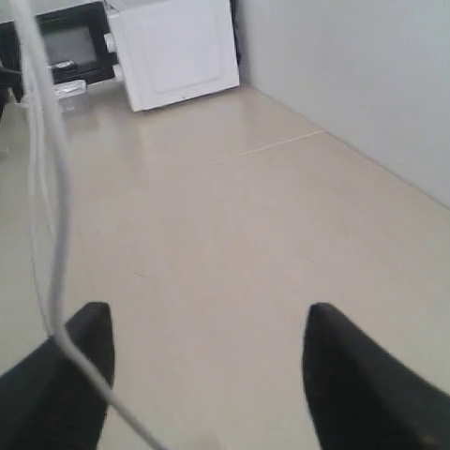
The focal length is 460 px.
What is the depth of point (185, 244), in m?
0.678
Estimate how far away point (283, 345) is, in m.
0.485
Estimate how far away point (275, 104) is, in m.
1.137
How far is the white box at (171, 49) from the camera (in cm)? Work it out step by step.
Physical span ≈ 31.3 cm
Edge pixels: (117, 57), (234, 41)
Span in the image = √((234 - 117)² + (57 - 41)²) = 118 px
Distance from the camera = focal length × physical span / span in the image = 460 × 31.3 / 118 = 122.0 cm
